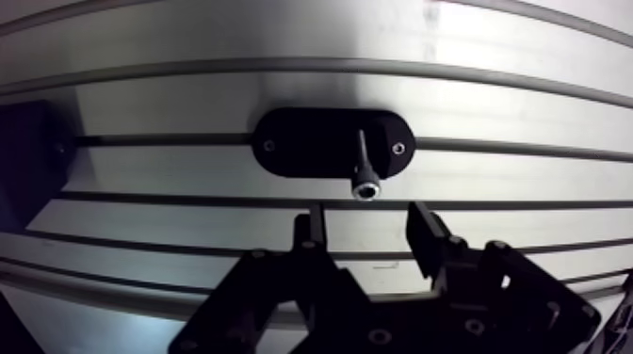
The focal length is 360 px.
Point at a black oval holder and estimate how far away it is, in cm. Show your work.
Position in the image: (301, 142)
Edges: (249, 141), (415, 144)
Apparent size = sqrt((415 - 249)**2 + (144 - 141)**2) = 166 px
Physical size ~ 10.6 cm
Depth = focal length * physical size / apparent size = 360 * 10.6 / 166 = 23.0 cm
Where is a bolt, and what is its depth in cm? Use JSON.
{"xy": [365, 177], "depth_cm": 19.2}
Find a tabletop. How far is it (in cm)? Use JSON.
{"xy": [188, 103], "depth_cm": 22.5}
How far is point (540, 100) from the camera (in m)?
0.211
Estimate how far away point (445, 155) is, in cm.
23.7
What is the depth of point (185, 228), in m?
0.277
